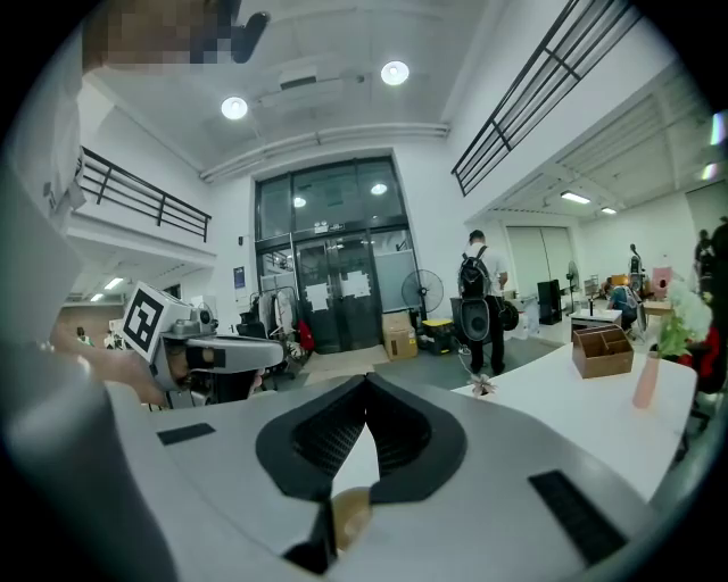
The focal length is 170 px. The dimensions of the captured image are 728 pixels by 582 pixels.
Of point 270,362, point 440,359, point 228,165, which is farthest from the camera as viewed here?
point 228,165

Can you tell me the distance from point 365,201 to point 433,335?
10.300 feet

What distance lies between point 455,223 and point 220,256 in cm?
531.6

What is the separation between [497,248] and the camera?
3334 millimetres

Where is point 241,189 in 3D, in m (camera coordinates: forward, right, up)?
(3.264, -2.966, 2.454)

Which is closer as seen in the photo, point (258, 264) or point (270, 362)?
point (270, 362)

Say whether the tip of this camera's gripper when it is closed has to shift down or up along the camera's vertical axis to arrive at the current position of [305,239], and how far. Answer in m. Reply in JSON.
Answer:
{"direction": "up", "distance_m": 1.186}

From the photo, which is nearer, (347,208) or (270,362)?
(270,362)

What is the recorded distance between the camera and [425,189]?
3.376 metres

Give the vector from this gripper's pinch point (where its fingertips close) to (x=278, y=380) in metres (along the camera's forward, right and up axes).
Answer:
(2.267, -1.363, -1.358)

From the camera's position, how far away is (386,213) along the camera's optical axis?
11.946 feet

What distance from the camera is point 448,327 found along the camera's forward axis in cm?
247.1

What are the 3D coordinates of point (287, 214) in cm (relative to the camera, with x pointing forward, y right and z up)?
(361.1, -180.6, 178.6)

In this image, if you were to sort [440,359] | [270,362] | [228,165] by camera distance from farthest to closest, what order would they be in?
1. [228,165]
2. [440,359]
3. [270,362]

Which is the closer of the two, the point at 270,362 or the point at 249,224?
the point at 270,362

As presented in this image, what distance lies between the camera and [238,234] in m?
3.254

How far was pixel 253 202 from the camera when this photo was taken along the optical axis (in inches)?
135.13

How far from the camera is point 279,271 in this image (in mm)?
3567

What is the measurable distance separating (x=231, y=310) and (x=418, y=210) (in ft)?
14.860

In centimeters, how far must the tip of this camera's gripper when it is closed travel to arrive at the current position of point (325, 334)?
362.3

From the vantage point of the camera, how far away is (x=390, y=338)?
2.708 metres

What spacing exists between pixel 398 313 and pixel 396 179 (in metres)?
3.159

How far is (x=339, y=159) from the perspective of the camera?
3545 millimetres

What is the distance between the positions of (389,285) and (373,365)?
5.464 feet

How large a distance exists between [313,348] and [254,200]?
147.29 inches

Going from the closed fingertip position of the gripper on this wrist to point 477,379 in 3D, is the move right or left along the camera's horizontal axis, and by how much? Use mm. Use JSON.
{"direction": "right", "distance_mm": 339}

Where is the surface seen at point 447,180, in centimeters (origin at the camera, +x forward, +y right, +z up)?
(338.4, 192.6, 259.0)
